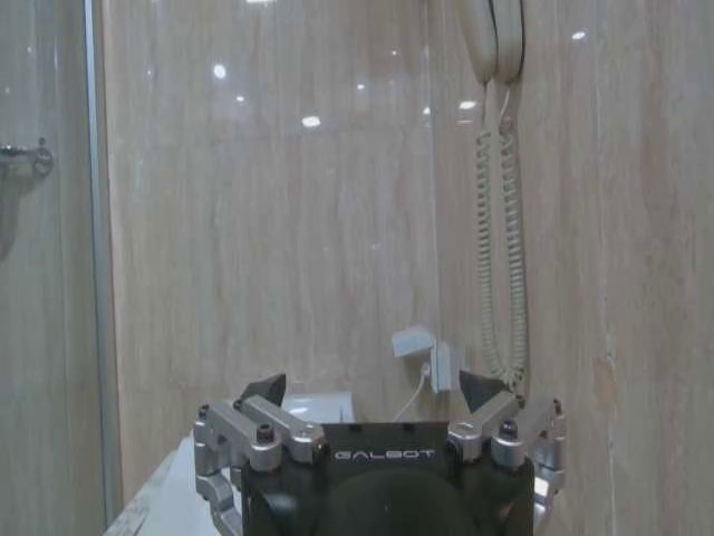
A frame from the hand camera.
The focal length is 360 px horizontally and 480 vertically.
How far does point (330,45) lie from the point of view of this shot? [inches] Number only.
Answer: 45.2
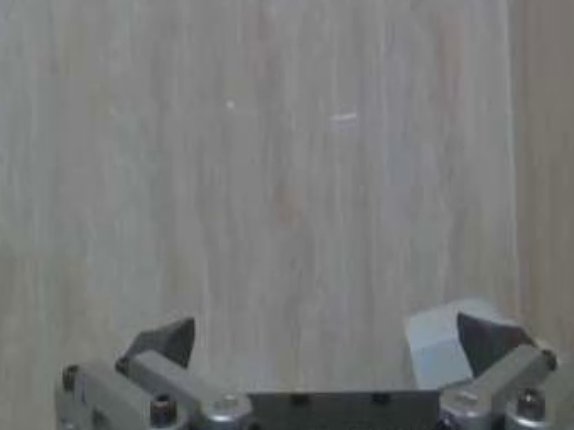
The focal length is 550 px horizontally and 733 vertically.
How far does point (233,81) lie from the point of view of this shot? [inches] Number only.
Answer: 28.0
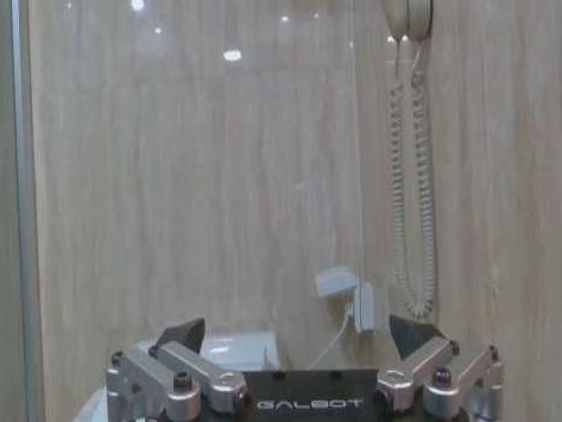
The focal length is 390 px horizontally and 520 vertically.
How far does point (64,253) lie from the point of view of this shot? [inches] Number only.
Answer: 50.0
